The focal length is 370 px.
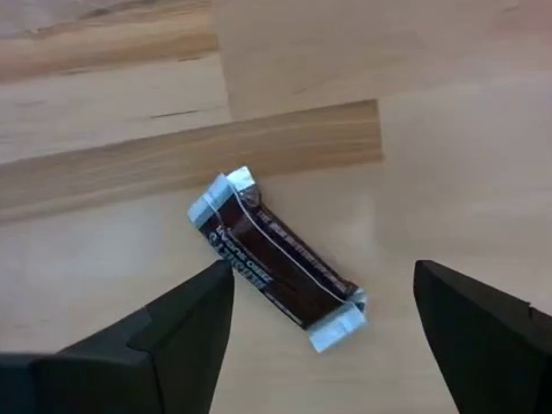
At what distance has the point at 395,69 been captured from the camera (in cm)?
12.7

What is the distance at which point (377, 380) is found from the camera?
0.158 m

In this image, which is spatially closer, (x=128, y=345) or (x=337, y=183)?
(x=128, y=345)

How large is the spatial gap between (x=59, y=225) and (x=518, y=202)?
180 millimetres

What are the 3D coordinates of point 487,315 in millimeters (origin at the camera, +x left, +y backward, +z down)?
(-41, -71, 21)

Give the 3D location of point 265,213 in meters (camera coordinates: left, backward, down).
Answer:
(0.004, -0.136, 0.002)

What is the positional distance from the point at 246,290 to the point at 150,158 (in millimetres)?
64

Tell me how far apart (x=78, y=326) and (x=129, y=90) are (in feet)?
0.342

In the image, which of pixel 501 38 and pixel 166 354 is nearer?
pixel 166 354

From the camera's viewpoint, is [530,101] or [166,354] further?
[530,101]

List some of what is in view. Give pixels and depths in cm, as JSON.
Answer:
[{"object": "dark bar", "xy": [277, 259], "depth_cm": 13.6}]

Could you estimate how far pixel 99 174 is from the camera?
14.7 cm

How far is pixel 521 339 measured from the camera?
6.1cm

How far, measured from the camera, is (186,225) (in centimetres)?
14.9

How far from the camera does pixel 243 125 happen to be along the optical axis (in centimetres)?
13.7

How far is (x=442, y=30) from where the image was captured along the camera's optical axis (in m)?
0.123

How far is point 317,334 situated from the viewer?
146 millimetres

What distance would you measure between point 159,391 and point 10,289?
141mm
